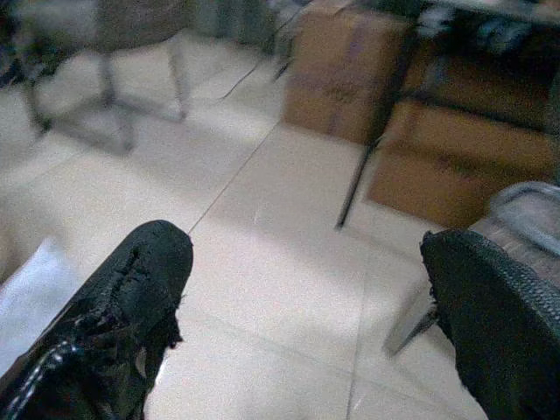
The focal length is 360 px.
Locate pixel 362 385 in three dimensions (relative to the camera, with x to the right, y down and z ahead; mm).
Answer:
(178, 386, 771)

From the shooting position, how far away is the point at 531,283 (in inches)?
2.66

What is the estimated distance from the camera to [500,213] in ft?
1.987

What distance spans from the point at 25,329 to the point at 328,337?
624 mm

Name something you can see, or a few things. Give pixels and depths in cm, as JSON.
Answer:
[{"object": "pillow", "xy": [35, 298], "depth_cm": 43.4}]

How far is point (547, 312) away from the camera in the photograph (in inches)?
2.42

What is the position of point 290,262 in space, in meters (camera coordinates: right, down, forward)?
(0.027, 0.155, 1.009)

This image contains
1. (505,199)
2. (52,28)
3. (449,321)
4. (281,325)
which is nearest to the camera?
(449,321)

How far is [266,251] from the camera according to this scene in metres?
1.025

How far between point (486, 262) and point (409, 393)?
2.743 ft

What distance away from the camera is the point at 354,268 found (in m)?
1.030

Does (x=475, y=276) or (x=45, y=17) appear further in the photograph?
(x=45, y=17)

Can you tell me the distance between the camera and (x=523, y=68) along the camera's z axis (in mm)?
888

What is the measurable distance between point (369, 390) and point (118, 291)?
82.5cm

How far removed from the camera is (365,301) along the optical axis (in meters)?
0.946

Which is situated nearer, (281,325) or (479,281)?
(479,281)

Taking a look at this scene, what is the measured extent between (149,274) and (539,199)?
800 millimetres

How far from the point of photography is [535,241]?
0.560 metres
